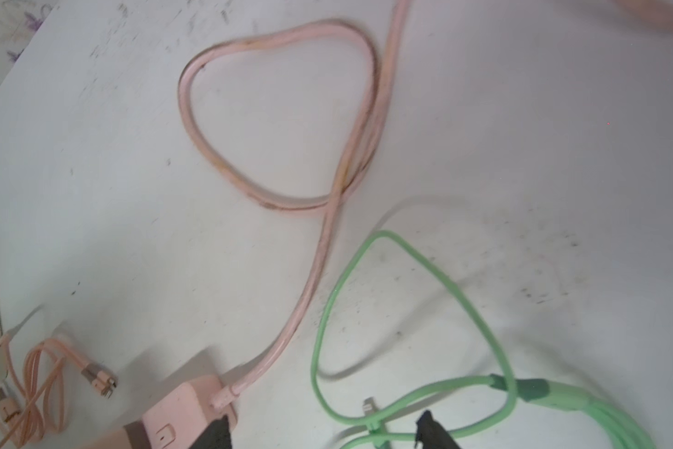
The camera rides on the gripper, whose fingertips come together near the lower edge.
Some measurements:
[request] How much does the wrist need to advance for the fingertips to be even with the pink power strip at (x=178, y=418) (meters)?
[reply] approximately 0.083 meters
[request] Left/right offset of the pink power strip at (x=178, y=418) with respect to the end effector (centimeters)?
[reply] 10.0 centimeters left
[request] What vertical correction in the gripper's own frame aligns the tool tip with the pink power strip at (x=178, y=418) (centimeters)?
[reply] 9.8 centimeters down
